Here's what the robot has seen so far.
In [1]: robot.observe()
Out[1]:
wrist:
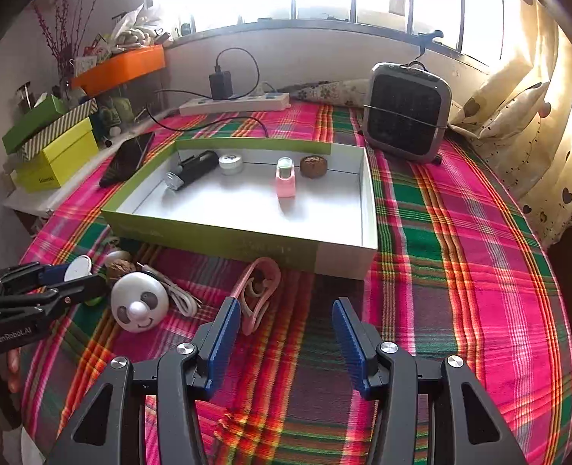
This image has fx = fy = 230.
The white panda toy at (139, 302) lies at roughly 12.8cm from the camera.
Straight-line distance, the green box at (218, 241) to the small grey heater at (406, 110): 27.8cm.
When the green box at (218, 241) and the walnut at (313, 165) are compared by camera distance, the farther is the walnut.
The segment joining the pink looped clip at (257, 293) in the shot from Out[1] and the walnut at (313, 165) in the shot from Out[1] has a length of 14.8cm.
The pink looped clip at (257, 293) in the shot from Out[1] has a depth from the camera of 14.6cm.
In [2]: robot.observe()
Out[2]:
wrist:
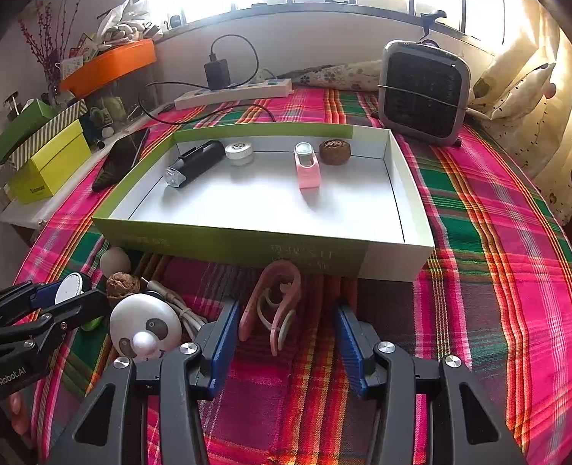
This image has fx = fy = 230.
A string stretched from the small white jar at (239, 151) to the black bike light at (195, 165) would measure 4.8cm.
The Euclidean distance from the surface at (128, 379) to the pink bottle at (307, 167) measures 17.7cm.
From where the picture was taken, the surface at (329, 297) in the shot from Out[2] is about 13.0cm away.
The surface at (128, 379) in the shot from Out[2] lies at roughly 5.2cm from the camera.
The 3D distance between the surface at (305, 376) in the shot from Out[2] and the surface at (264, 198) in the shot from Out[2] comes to 13.7cm.
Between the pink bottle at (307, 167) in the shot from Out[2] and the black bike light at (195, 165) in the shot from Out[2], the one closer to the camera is the pink bottle.
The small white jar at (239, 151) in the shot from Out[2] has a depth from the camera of 21.2cm.
